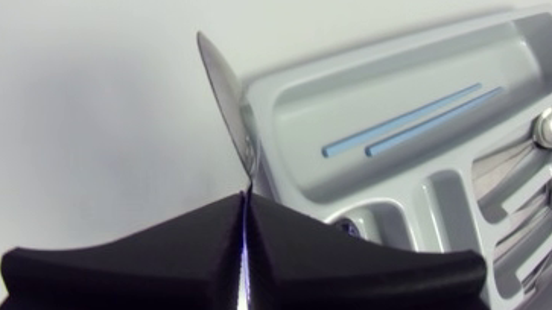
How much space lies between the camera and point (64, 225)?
19.4cm

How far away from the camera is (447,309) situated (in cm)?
4.6

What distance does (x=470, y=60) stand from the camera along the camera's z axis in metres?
0.287

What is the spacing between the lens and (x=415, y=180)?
206 millimetres

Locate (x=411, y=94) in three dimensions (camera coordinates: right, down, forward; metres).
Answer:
(0.110, -0.046, 0.263)

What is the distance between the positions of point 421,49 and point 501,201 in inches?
5.70

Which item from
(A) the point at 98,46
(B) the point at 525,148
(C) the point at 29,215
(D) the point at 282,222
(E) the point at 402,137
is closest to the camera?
(D) the point at 282,222

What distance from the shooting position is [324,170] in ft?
0.775

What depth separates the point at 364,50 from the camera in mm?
213

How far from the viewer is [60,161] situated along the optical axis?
0.200 metres

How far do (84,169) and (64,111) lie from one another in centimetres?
4.4

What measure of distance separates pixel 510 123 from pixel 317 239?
0.237m

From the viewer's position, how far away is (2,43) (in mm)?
199

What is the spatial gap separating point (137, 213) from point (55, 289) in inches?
7.02

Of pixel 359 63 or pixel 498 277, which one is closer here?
pixel 359 63

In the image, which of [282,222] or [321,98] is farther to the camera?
[321,98]

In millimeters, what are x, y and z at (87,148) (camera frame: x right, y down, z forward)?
(-124, -2, 206)
